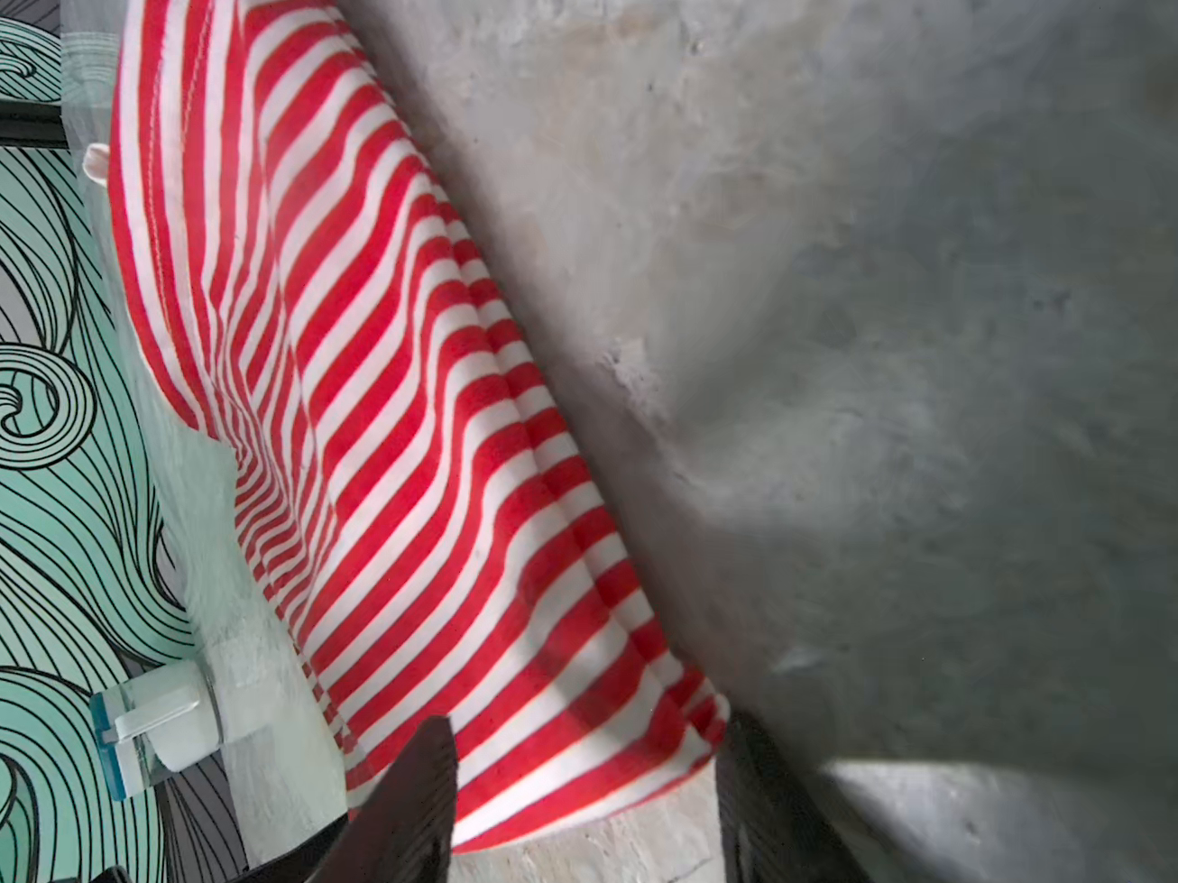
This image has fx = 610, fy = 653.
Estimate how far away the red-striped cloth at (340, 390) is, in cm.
13.1
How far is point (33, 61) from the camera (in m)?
0.548
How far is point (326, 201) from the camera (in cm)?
12.8
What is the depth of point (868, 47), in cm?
6.5
